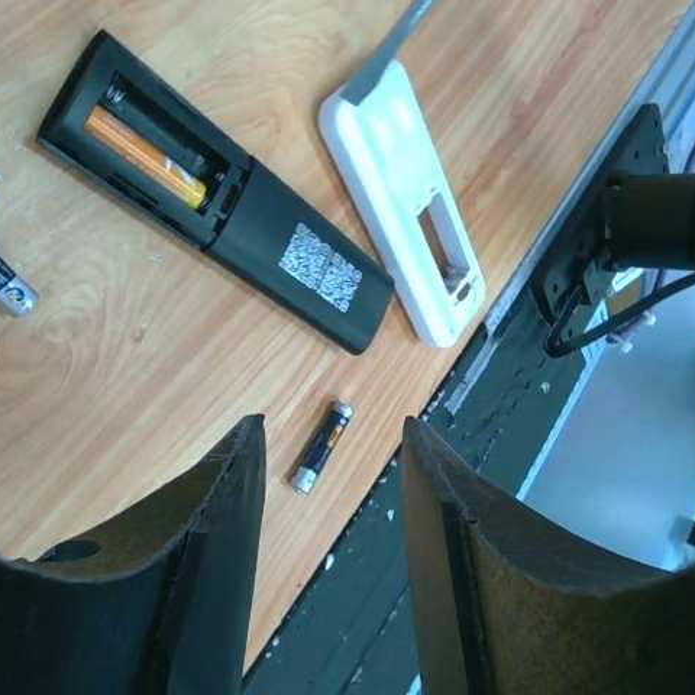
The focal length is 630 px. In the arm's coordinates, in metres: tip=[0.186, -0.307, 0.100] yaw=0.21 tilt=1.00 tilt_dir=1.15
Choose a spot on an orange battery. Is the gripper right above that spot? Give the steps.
Orange battery: at (133, 148)
Going straight down, the gripper lands at: (147, 372)
Offset right in the picture ≈ -0.010 m
Offset up in the picture ≈ 0.073 m
Picture right, in the arm's axes = (cos(yaw), sin(yaw)) = (cos(0.21), sin(0.21)) = (0.978, 0.208)
Picture up, in the arm's axes = (-sin(yaw), cos(yaw)) = (-0.208, 0.978)
Move = offset right · picture right + offset up · picture up = -0.010 · (0.978, 0.208) + 0.073 · (-0.208, 0.978) = (-0.025, 0.069) m
Target = tip + move = (0.186, -0.307) + (-0.025, 0.069) = (0.161, -0.238) m
Length of the move = √((-0.025)² + 0.069²) = 0.073 m
Lined up (within 0.02 m)? 0.073 ≥ 0.02, so no
